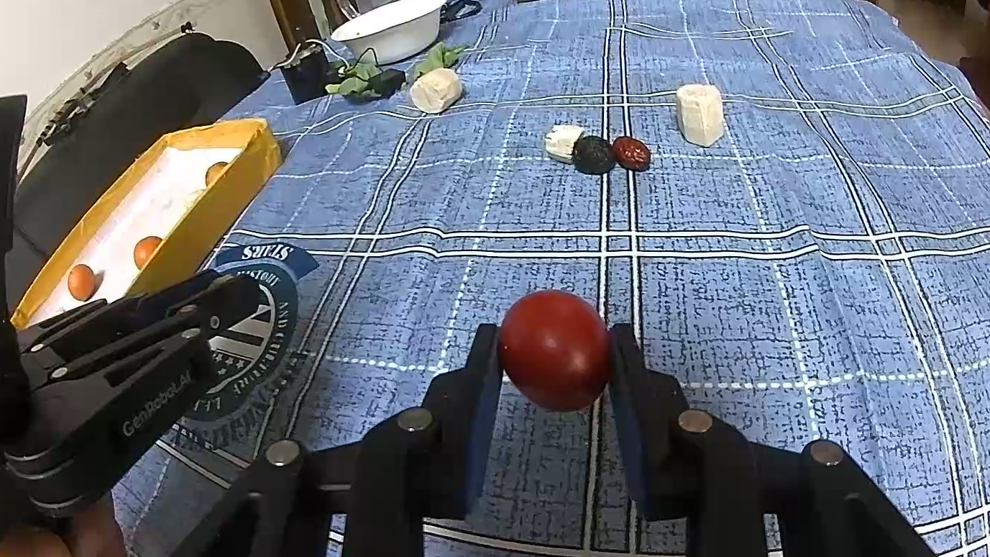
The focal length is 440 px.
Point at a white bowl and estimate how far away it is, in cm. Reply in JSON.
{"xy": [398, 29], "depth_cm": 40.2}
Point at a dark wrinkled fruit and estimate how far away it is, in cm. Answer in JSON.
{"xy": [590, 152], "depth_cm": 24.2}
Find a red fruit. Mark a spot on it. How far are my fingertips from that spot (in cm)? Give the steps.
Where the fingertips would meet: at (554, 348), depth ≈ 12.9 cm
Red fruit: at (554, 337), depth ≈ 9.6 cm
Forward = object depth - fingertip depth = 9.6 - 12.9 = -3.3 cm
Right of the fingertips ≈ 0.0 cm
Down from the fingertips ≈ -1.2 cm
Straight-line distance = √(forward² + right² + down²) = √((-3.3)² + 0.0² + (-1.2)²) = 3.5 cm
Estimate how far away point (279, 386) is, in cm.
16.8
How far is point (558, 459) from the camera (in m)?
0.137
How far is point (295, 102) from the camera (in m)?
0.414
